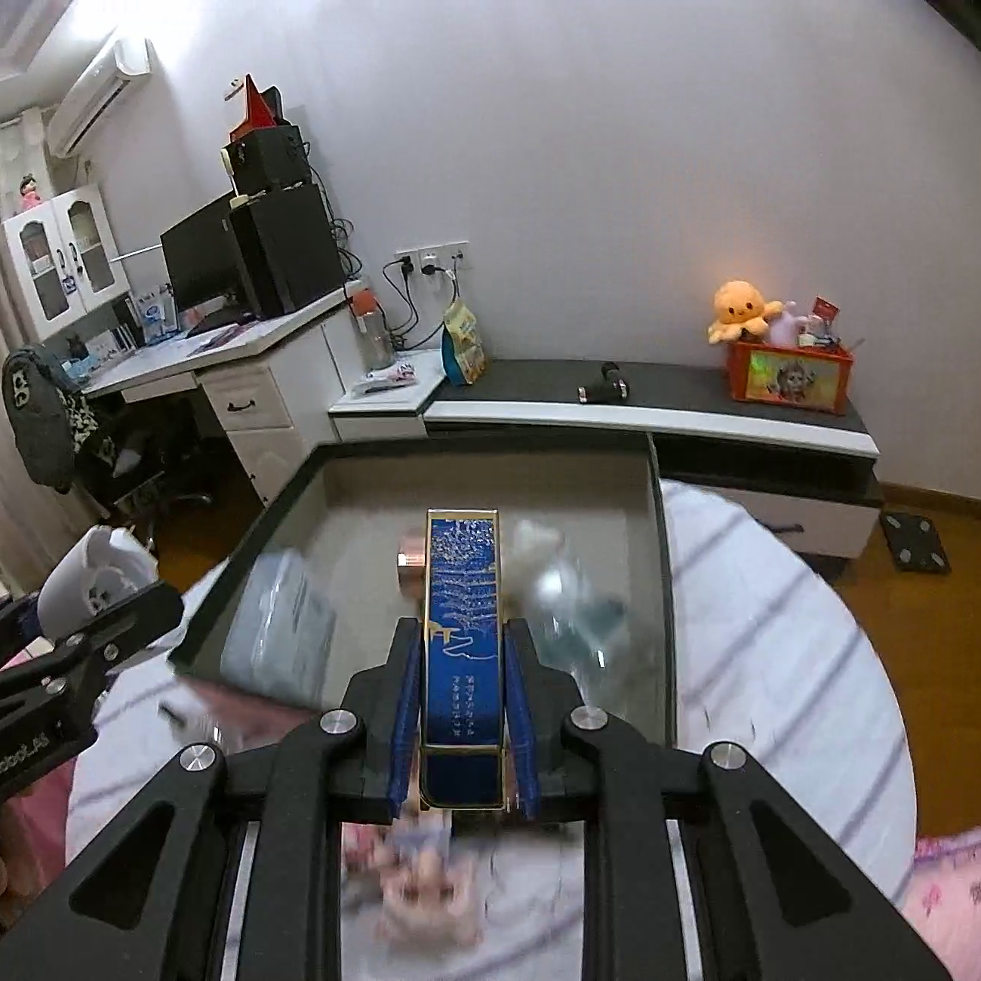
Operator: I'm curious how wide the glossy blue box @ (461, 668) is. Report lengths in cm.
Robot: 2 cm
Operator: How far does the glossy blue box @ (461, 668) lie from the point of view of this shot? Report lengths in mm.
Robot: 102 mm
